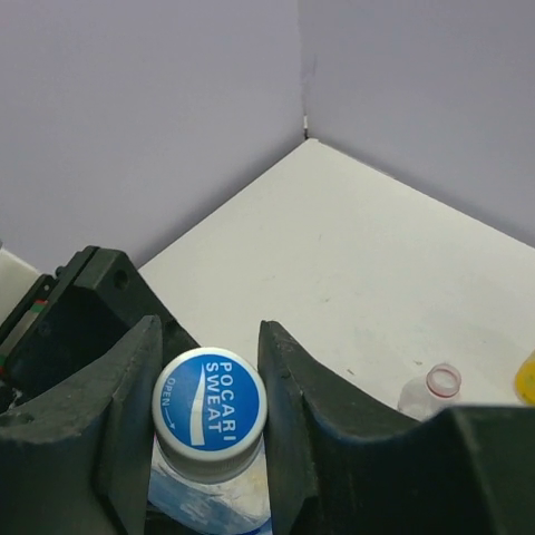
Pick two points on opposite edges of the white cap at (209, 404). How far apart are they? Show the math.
True size ≈ 3.4 cm
Edge pixels: (209, 348), (209, 483)
Size in pixels = 483 − 348 = 135 px
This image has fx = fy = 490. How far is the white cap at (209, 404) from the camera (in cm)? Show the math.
Distance = focal length × true size ÷ size in pixels = 490 × 3.4 ÷ 135 = 12.3 cm
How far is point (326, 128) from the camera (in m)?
0.95
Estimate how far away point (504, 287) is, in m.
0.71
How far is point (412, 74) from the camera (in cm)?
72.6
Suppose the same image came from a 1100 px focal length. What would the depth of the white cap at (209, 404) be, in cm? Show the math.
Distance = focal length × true size ÷ size in pixels = 1100 × 3.4 ÷ 135 = 27.7 cm
